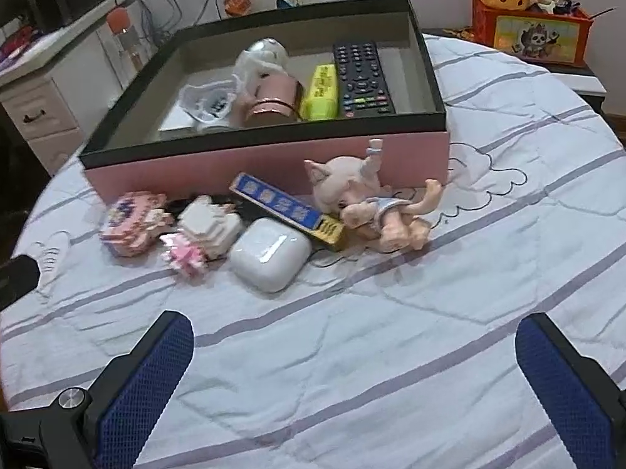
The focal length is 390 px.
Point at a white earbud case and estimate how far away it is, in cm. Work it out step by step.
Position in the image: (269, 254)
Edges: (247, 284), (289, 227)
Size in pixels = sqrt((289 - 247)^2 + (284 - 227)^2) = 71 px
Physical size ≈ 4.2 cm
Distance = focal length * physical size / size in pixels = 390 * 4.2 / 71 = 23.1 cm
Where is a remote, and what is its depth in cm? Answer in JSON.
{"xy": [363, 79], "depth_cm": 33.2}
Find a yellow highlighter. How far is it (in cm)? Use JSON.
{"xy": [322, 91], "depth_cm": 32.4}
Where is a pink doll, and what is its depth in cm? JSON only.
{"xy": [372, 204], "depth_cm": 21.3}
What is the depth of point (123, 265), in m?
0.24
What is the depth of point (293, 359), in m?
0.19
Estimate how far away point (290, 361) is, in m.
0.19
